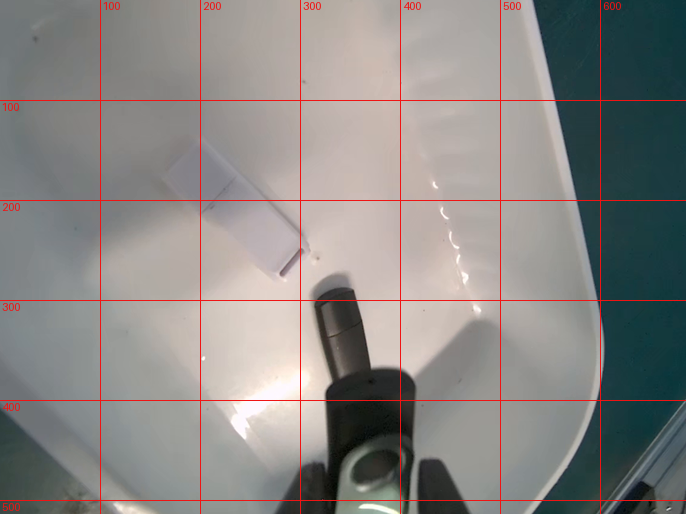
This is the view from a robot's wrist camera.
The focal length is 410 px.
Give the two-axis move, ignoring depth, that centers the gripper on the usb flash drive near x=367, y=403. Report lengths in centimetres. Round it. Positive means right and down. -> (+0, -2)
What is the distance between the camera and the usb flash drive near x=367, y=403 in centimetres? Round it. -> 8
